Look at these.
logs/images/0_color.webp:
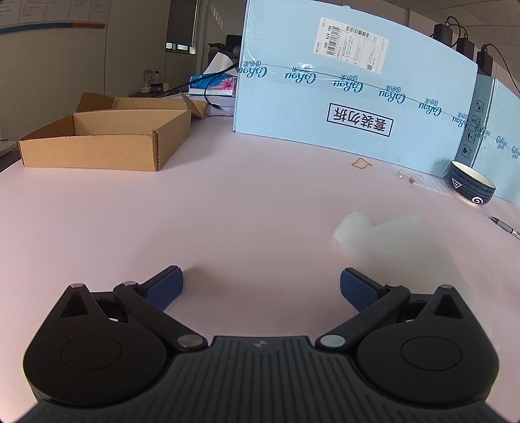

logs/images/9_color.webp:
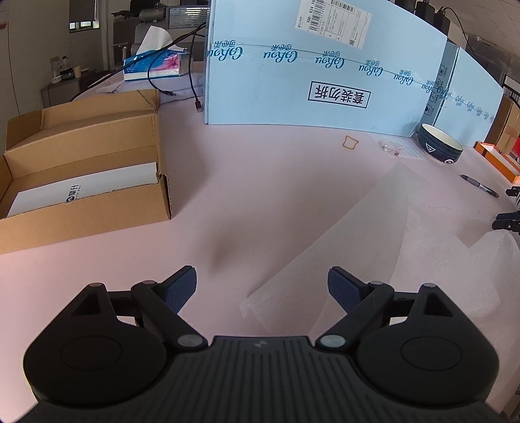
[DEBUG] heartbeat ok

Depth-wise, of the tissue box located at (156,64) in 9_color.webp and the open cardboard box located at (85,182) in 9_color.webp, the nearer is the open cardboard box.
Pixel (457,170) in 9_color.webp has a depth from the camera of 41.4 cm.
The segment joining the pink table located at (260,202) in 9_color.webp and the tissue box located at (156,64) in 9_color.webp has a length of 44.7 cm.
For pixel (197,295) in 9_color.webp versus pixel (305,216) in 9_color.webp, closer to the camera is pixel (197,295) in 9_color.webp.
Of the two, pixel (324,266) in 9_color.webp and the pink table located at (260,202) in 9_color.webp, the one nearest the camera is pixel (324,266) in 9_color.webp.
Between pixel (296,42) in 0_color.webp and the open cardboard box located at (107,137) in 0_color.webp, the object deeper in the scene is pixel (296,42) in 0_color.webp.
